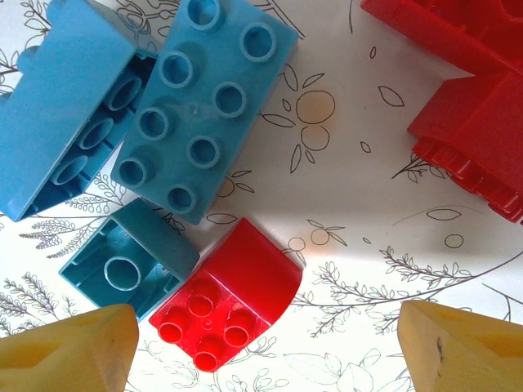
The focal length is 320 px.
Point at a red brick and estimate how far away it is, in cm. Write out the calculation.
Location: (227, 305)
Edges: (183, 351), (278, 248)
Apparent size = sqrt((278 - 183)**2 + (351 - 248)**2) = 140 px
Physical size ~ 5.0 cm
Distance from the camera = focal length * physical size / apparent size = 320 * 5.0 / 140 = 11.4 cm
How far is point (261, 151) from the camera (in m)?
0.111
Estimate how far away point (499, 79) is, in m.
0.071
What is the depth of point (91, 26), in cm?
7.5
